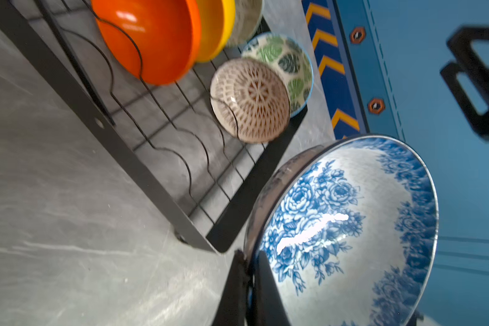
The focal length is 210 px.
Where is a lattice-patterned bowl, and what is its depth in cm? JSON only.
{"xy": [248, 93], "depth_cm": 31.6}
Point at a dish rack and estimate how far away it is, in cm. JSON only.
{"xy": [202, 174], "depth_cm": 28.6}
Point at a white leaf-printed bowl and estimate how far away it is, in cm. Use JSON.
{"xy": [346, 238], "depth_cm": 14.9}
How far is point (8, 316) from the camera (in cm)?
15.3
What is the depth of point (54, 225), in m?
0.18
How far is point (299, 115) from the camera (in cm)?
37.4
